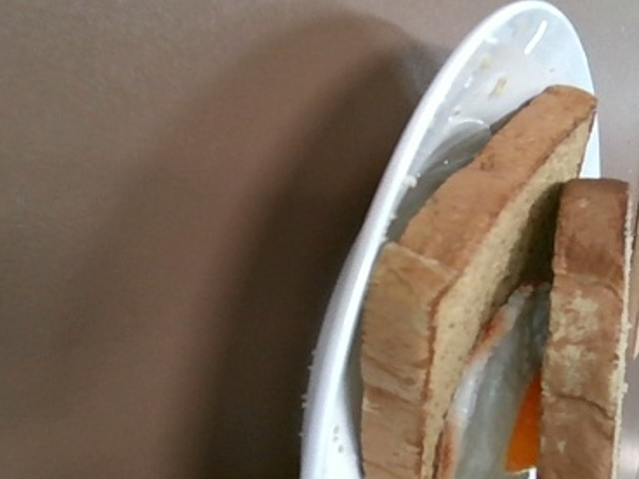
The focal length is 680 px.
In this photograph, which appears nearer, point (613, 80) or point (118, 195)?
point (118, 195)

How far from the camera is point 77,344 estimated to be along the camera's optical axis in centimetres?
11.0

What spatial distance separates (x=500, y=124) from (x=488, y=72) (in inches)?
0.96

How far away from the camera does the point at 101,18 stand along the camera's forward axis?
108 mm

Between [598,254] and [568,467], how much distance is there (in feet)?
0.18

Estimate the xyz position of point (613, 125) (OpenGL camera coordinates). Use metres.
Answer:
(0.204, 0.079, -0.461)

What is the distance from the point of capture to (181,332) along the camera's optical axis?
129 mm

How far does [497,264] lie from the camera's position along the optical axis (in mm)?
168

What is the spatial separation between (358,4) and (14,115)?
0.10 meters

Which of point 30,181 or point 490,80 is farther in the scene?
point 490,80

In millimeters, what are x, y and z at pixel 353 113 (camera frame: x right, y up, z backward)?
(9, 31, -172)

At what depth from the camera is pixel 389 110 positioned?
188 mm

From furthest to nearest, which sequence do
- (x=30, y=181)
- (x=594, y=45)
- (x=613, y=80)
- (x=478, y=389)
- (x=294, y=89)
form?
(x=613, y=80), (x=594, y=45), (x=478, y=389), (x=294, y=89), (x=30, y=181)

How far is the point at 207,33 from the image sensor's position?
12.7cm

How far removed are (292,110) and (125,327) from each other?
6.1 cm

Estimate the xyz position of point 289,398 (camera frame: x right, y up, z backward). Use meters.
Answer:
(-0.007, -0.039, -0.163)

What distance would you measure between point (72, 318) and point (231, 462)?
5.6cm

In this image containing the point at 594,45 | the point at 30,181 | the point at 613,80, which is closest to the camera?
the point at 30,181

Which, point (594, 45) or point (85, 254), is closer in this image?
point (85, 254)

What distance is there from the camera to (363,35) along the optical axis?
0.17 meters

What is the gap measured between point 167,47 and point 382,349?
0.07 metres

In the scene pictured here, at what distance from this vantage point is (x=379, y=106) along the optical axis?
18.2 cm

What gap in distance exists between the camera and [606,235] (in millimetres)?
173
